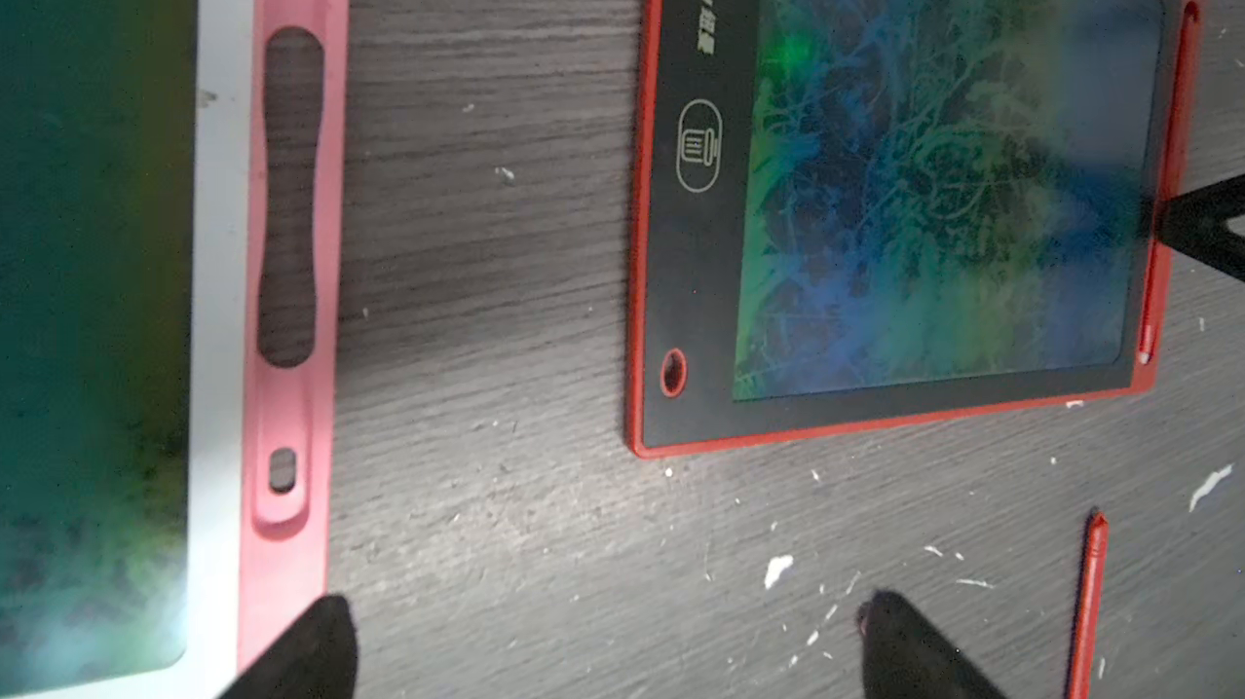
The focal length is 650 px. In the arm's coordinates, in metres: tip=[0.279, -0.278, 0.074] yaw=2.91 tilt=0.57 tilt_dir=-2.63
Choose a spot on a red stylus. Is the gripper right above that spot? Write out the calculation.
Red stylus: at (1095, 527)
Where the gripper would land: (481, 488)
Error right in the image ≈ 0.236 m
Error up in the image ≈ -0.056 m
Image right, in the arm's axes = (cos(yaw), sin(yaw)) = (cos(2.91), sin(2.91)) = (-0.973, 0.230)
Image up, in the arm's axes = (-sin(yaw), cos(yaw)) = (-0.230, -0.973)
Move = error right × image right + error up × image up = 0.236 × (-0.973, 0.230) + (-0.056) × (-0.230, -0.973) = (-0.217, 0.109) m
New position = tip + move = (0.279, -0.278) + (-0.217, 0.109) = (0.062, -0.169) m
Distance to move = √((-0.217)² + 0.109²) = 0.243 m
Lined up (within 0.02 m)? 0.243 ≥ 0.02, so no
